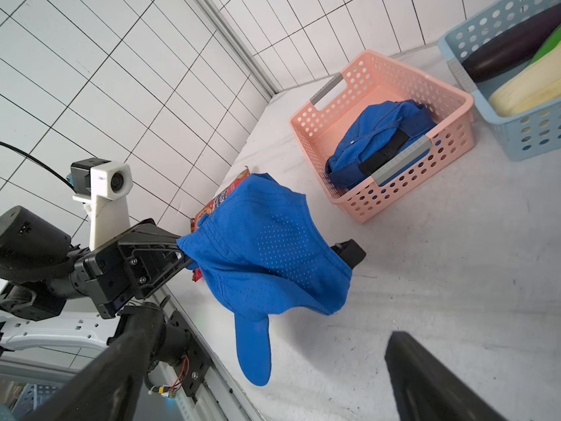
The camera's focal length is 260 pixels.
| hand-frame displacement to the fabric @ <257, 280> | left by 0.8 centimeters, then down by 5.6 centimeters, then forward by 9.1 centimeters |
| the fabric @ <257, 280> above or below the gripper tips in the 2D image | above |
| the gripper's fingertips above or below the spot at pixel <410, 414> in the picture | above |
